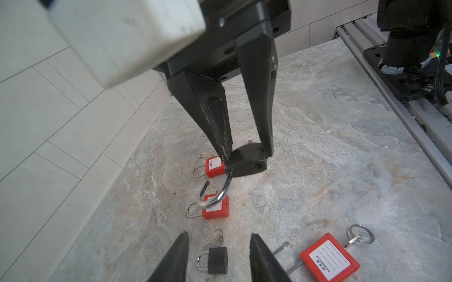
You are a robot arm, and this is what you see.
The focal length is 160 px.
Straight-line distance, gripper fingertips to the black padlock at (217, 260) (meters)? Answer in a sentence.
The gap between the jaw tips and the black padlock at (217, 260) is about 0.178 meters.
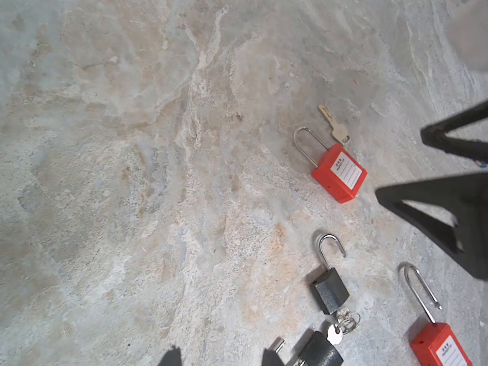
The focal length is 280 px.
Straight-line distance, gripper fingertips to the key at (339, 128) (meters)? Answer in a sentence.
The gap between the jaw tips and the key at (339, 128) is about 0.301 meters.
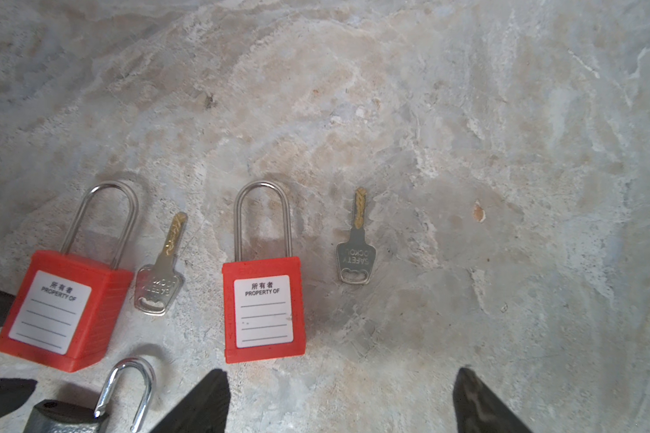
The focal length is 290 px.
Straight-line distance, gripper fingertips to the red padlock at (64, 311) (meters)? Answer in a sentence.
The gap between the jaw tips and the red padlock at (64, 311) is about 0.134 meters.
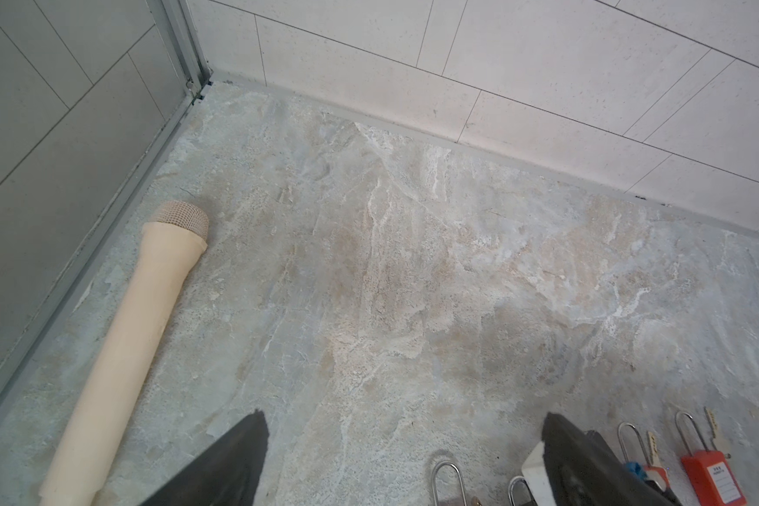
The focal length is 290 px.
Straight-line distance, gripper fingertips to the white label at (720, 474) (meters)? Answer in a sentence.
The gap between the jaw tips and the white label at (720, 474) is about 0.435 meters.
